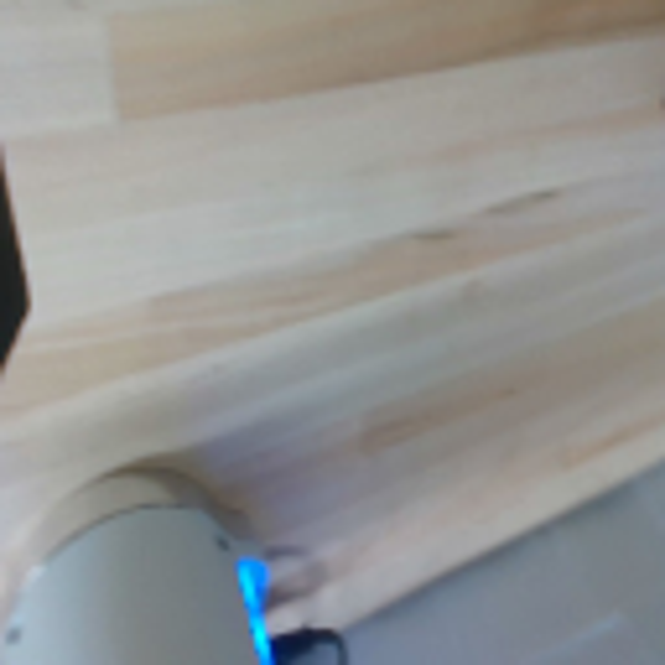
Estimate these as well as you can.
the spot at pixel [33, 496] observed depth (meters):
0.358
camera depth of the spot at pixel [189, 28] (meters):
0.282
depth separation the spot at pixel [246, 38] to the spot at pixel [574, 298] (meters):
0.205
distance from camera to the spot at pixel [194, 194] (meters):
0.318
